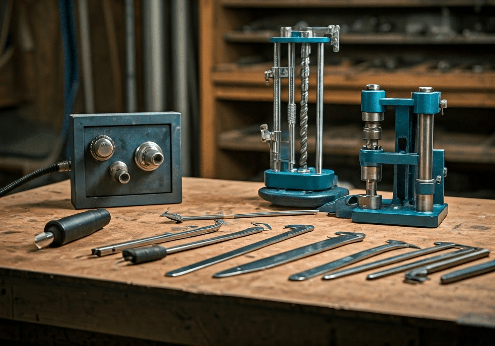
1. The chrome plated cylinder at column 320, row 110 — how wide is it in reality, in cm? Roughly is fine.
1 centimeter
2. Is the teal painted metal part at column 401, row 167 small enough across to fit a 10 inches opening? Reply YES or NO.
YES
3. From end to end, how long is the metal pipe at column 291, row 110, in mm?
208 millimeters
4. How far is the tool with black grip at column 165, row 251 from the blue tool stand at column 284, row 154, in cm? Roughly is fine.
37 centimeters
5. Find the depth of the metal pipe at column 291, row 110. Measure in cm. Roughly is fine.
165 centimeters
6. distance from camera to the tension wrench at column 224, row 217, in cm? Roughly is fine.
156 centimeters
